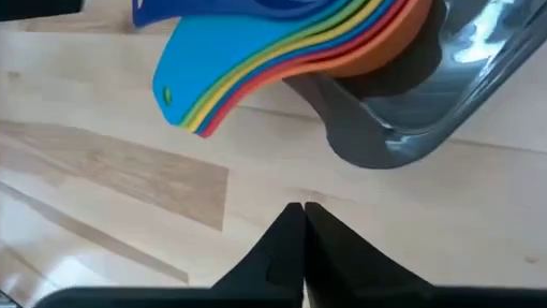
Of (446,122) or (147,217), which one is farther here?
(147,217)

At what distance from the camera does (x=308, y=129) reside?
21.1cm

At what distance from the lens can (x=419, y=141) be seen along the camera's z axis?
17.9cm

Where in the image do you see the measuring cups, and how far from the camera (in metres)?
[286, 39], 0.136 metres

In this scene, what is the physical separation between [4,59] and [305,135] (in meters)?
0.381

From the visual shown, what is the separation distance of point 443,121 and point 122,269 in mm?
287

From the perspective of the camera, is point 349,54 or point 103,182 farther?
point 103,182

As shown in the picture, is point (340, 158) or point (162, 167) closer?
point (340, 158)

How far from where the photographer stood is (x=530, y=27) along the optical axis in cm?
15.3

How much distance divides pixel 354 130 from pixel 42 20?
1.112ft

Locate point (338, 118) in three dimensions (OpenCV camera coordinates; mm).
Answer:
(37, -20, 200)

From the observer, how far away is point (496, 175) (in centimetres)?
16.4

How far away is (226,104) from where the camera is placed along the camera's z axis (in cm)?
16.1

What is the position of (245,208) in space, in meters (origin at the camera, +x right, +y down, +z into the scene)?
(-0.020, 0.038, 0.238)

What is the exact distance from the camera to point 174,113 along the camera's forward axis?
0.173m

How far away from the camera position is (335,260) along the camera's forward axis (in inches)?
2.71

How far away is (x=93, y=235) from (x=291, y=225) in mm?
307

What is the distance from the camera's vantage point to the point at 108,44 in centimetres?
29.8
